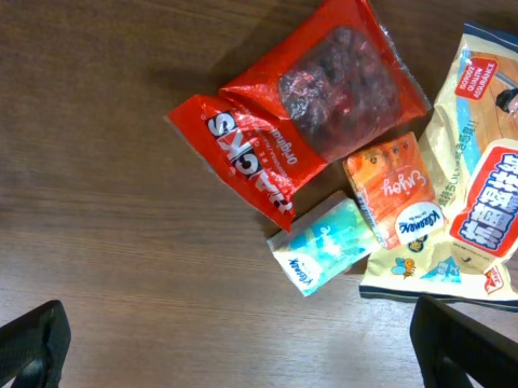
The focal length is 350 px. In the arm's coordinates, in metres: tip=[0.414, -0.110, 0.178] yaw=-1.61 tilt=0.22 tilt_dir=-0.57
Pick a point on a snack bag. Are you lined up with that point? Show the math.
Snack bag: pixel (329, 91)
Spot straight below the gripper: (214, 175)
Gap right in the image ≈ 0.076 m
Gap up in the image ≈ 0.063 m
Image right, in the arm's axes = (cos(yaw), sin(yaw)) = (cos(-1.61), sin(-1.61)) = (-0.039, -0.999)
Image up, in the arm's axes = (-sin(yaw), cos(yaw)) = (0.999, -0.039)
Move = gap right × image right + gap up × image up = 0.076 × (-0.039, -0.999) + 0.063 × (0.999, -0.039) = (0.060, -0.078) m
Target = tip + move = (0.414, -0.110) + (0.060, -0.078) = (0.474, -0.188) m
Distance to move = √(0.060² + (-0.078)²) = 0.098 m
Lined up (within 0.02 m)? 0.098 ≥ 0.02, so no
